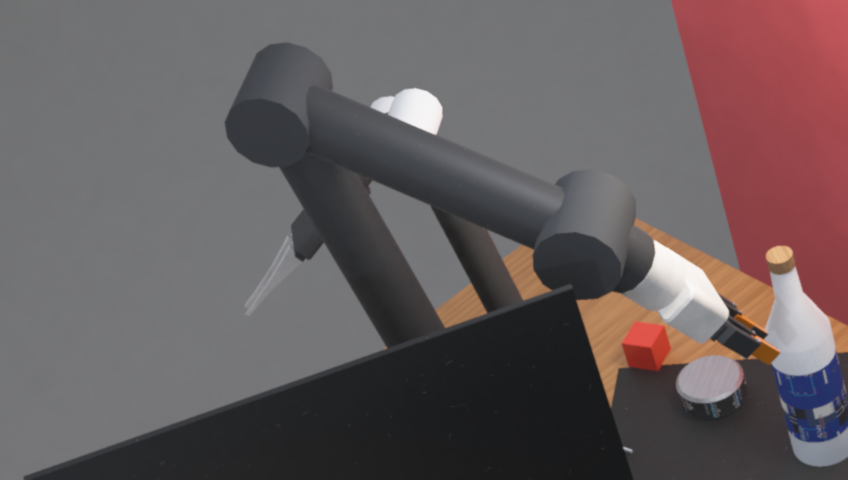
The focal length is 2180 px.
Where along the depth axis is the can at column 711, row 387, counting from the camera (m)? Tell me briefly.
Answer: The distance between the lens and the can at column 711, row 387 is 2.69 m.
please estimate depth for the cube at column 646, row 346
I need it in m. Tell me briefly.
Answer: Measured from the camera, the cube at column 646, row 346 is 2.77 m away.
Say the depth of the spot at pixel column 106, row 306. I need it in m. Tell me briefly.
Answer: From the lens, the spot at pixel column 106, row 306 is about 4.84 m away.
